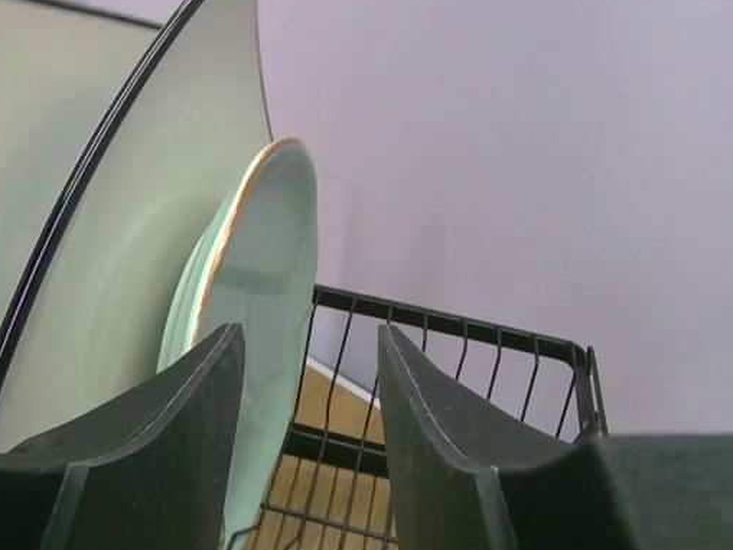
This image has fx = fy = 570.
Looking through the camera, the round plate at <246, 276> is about 254 mm away.
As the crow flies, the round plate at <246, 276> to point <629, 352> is 369 mm.
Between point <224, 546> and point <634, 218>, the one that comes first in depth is point <224, 546>.
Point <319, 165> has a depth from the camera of 544 mm.
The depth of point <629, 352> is 489 mm.
